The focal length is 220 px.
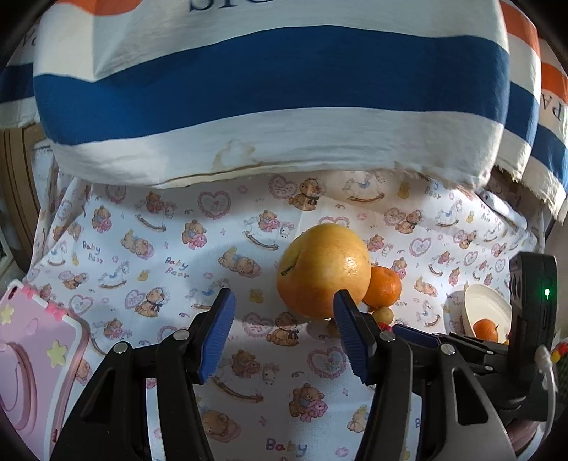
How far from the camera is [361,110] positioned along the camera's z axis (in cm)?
12.2

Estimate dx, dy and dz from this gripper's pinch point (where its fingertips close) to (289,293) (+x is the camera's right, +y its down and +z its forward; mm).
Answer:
(6, 11, 42)

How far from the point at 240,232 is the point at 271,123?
0.444 ft

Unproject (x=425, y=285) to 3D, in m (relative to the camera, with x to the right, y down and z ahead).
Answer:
(0.212, 0.072, 0.269)

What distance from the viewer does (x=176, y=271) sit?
0.217 m

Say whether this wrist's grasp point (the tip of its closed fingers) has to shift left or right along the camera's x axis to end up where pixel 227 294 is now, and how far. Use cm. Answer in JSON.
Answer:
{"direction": "left", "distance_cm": 2.9}

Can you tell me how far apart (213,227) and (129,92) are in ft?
0.541

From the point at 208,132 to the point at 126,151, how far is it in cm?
6.2

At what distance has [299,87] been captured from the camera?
11.7cm

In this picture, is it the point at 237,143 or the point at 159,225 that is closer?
the point at 237,143

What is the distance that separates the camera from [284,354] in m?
0.168

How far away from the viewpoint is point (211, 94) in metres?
0.119

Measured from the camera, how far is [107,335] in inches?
5.45

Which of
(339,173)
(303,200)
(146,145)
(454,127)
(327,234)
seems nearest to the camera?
(454,127)

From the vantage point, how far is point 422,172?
0.391 ft

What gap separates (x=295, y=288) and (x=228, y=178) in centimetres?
9.6

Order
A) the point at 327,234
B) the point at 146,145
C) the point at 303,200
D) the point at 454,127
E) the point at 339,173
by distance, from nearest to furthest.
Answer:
the point at 454,127, the point at 146,145, the point at 327,234, the point at 339,173, the point at 303,200

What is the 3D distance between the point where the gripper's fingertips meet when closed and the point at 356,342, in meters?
0.062

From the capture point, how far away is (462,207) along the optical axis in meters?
0.213

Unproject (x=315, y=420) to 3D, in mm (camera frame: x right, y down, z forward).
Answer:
(25, 140, 121)

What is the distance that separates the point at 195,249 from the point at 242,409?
176mm

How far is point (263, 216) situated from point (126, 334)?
0.608 ft

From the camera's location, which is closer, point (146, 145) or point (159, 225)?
point (146, 145)

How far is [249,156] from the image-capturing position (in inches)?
5.38

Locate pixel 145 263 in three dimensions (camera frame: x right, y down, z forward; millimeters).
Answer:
(-164, 32, 221)

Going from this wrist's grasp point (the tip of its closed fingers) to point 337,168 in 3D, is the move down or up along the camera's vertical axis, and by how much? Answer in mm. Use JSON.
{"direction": "up", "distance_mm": 82}

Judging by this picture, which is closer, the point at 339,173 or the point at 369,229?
the point at 339,173
